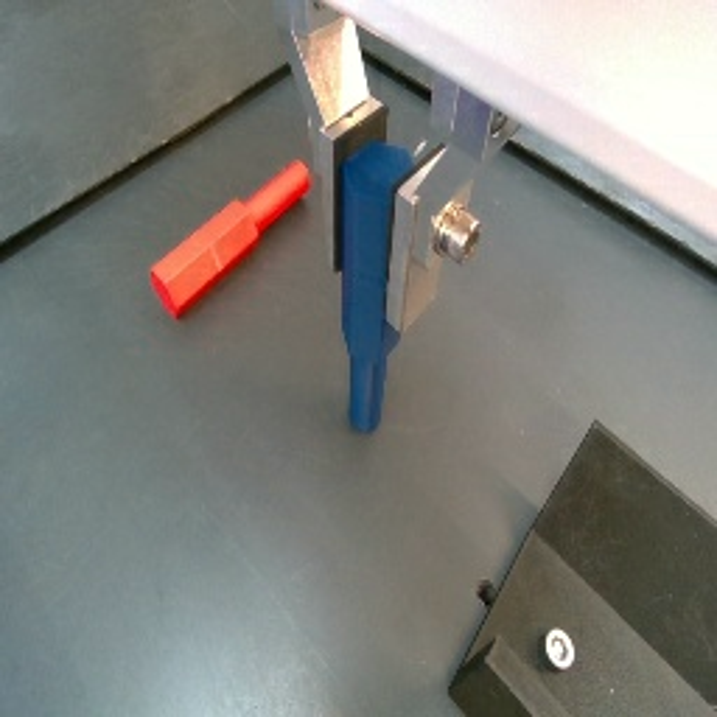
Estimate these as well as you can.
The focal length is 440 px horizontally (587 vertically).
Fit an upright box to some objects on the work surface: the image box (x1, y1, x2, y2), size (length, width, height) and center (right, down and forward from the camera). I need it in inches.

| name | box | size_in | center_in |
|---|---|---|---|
| red plastic peg | [151, 162, 311, 319] | [3.9, 0.7, 0.8] | [-2.5, -2.0, 9.4] |

